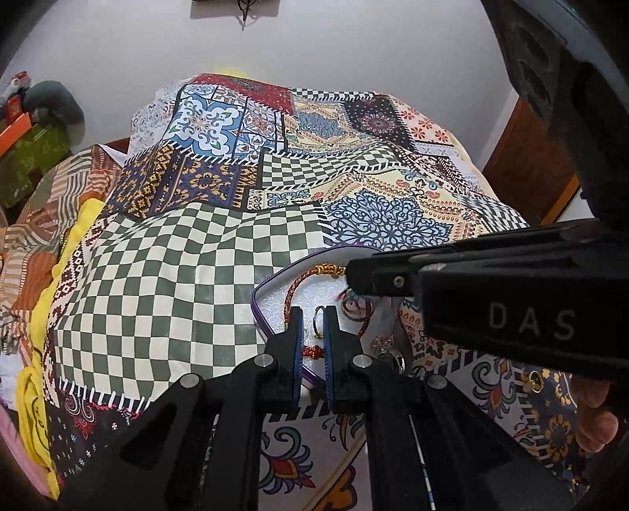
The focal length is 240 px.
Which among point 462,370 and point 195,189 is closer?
point 462,370

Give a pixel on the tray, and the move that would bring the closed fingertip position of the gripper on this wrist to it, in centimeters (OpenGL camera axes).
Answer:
(275, 280), offset (-2.3, 1.9, -1.2)

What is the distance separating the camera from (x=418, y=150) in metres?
0.488

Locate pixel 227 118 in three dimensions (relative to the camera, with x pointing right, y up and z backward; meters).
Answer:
(-0.147, 0.225, -0.338)

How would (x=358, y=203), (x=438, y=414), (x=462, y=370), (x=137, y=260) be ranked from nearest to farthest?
(x=438, y=414) → (x=462, y=370) → (x=137, y=260) → (x=358, y=203)

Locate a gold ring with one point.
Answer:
(319, 319)

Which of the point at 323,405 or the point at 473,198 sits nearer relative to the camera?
the point at 323,405

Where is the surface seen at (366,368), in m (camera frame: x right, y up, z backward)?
(0.017, -0.038, -0.073)

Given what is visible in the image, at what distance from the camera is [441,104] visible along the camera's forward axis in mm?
1247

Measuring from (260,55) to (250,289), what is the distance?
3.991 feet

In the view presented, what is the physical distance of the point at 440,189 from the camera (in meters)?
0.257

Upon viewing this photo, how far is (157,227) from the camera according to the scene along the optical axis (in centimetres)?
17.9

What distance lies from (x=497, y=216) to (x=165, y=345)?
1.240ft

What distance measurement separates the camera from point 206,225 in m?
0.200

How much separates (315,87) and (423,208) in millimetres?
1177

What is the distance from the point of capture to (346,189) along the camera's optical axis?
249mm

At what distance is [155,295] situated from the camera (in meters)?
0.136

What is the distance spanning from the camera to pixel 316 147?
39.8 cm

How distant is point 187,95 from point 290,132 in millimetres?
208
